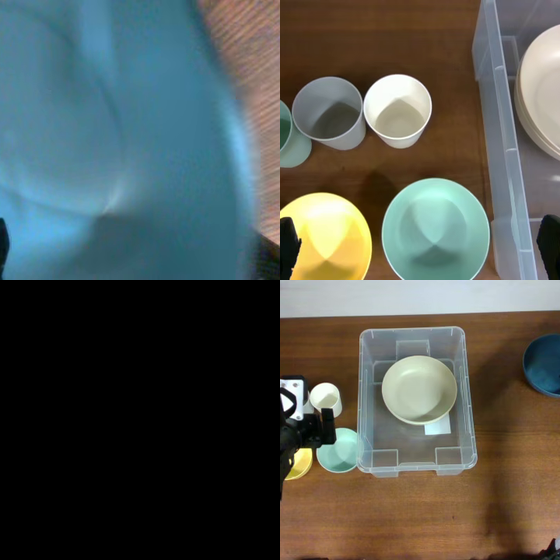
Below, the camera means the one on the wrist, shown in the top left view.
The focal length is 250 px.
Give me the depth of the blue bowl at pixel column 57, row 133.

around 10.2 cm

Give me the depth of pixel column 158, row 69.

around 8.0 cm

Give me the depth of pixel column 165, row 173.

around 9.2 cm

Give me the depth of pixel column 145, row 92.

around 8.4 cm

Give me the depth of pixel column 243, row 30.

around 7.4 cm

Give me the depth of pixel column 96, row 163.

around 10.1 cm

